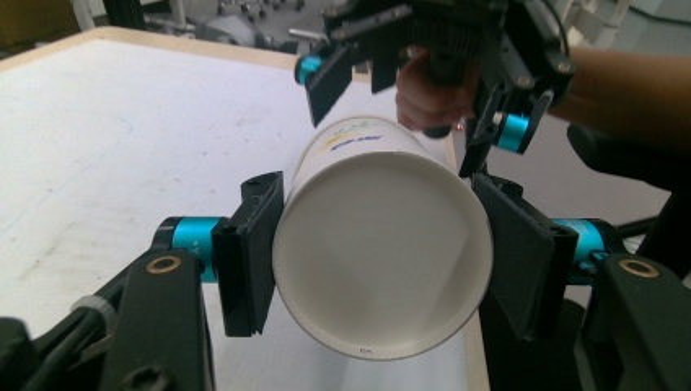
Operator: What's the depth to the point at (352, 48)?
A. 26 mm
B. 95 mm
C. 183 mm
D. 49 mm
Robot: C
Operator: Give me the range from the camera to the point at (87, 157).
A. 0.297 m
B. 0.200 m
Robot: A
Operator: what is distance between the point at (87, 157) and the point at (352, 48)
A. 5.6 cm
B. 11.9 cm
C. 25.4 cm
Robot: C
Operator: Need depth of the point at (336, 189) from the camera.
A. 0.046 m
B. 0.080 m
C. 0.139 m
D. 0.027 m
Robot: B
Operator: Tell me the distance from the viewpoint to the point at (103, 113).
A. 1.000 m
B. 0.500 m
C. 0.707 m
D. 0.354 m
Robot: D
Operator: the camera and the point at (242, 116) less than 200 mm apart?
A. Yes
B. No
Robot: B
